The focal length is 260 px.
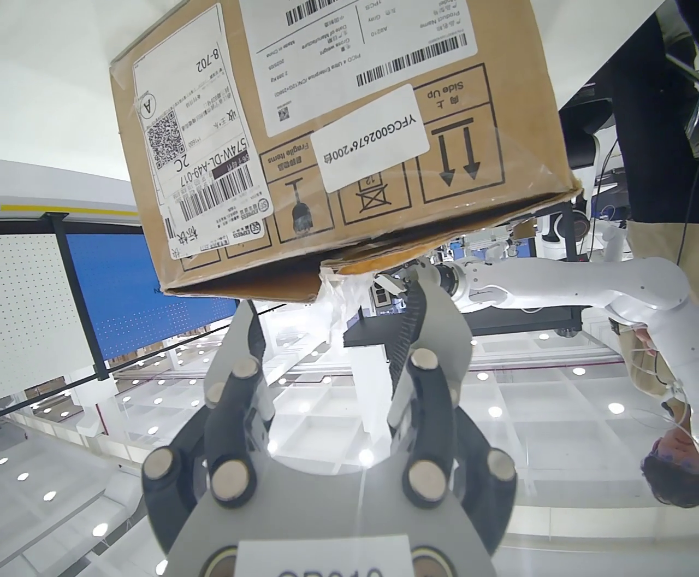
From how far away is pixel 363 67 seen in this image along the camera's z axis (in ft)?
0.378

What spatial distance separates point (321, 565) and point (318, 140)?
148mm

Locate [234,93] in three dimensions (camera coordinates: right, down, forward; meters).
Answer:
(-0.057, -0.105, 0.135)

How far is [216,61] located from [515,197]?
169 millimetres

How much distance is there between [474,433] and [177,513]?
0.252ft

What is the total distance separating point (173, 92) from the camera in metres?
0.147

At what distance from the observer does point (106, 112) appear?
205 millimetres

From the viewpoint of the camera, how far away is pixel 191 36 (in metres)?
0.137

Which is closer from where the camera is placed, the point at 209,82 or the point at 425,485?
the point at 425,485

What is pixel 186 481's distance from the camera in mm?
65

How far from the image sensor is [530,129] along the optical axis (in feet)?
0.333

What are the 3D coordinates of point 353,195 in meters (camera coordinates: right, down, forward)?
(0.006, -0.045, 0.128)

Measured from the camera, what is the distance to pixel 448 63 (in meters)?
0.106

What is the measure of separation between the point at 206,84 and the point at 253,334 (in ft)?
0.471

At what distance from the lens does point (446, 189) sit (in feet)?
0.380

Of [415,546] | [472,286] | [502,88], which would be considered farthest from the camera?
[472,286]

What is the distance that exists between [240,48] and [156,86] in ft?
0.206

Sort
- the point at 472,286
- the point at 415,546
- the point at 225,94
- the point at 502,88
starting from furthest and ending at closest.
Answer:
the point at 472,286 → the point at 225,94 → the point at 502,88 → the point at 415,546

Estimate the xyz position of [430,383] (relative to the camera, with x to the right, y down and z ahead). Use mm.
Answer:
(26, 27, 76)

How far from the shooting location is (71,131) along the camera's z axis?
8.36 inches

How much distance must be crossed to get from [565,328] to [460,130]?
833 mm

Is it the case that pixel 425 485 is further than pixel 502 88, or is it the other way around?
pixel 502 88

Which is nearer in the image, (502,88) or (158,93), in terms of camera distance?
(502,88)
